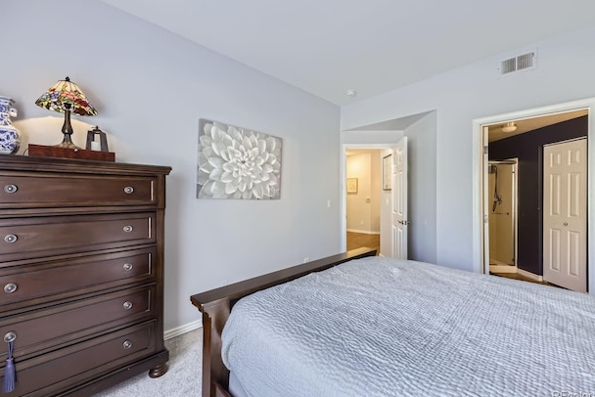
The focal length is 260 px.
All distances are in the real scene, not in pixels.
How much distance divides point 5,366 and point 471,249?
11.5ft

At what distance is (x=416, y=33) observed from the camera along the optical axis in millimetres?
2211

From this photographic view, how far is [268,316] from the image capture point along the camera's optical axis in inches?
42.3

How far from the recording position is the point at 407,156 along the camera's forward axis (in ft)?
11.6

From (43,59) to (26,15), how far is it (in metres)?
0.26

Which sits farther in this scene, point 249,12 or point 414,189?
point 414,189

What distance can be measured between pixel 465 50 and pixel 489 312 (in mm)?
2442

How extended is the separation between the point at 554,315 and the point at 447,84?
2573mm

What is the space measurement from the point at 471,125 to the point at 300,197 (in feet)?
6.73

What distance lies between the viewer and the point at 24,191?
4.23 ft

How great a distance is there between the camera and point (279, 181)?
313cm

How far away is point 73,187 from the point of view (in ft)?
4.67

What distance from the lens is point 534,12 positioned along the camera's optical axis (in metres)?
1.93

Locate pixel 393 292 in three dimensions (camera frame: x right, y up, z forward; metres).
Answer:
(0.50, -0.48, 1.35)

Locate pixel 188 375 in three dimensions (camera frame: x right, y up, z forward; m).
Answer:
(-0.73, -1.19, 1.78)

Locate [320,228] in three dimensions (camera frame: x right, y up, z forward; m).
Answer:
(0.33, -0.42, 3.69)

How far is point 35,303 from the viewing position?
1.33m

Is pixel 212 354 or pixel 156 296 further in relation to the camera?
pixel 156 296

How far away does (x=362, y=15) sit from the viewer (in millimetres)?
1993

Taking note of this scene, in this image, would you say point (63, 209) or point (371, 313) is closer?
point (371, 313)

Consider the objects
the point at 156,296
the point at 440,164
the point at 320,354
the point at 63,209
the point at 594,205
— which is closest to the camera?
the point at 320,354

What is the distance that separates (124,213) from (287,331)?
1252mm

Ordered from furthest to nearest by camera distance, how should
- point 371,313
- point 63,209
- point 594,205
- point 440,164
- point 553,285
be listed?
point 553,285 → point 440,164 → point 594,205 → point 63,209 → point 371,313
